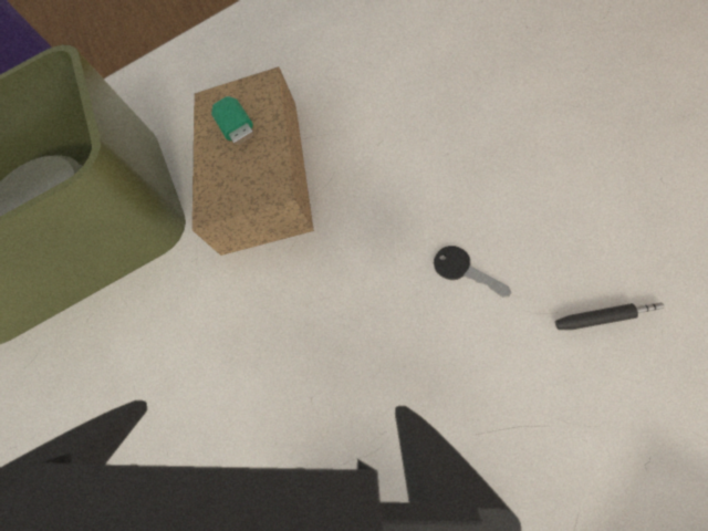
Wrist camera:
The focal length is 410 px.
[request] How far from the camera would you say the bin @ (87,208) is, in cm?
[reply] 24.1 cm.
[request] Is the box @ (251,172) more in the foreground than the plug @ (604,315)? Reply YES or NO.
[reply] NO
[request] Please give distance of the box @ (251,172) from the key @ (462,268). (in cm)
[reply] Looks like 14.4 cm.
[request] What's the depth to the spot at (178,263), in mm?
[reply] I'd say 292 mm.
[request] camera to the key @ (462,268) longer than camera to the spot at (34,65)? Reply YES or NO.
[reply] NO
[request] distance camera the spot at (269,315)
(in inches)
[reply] 10.2 in.
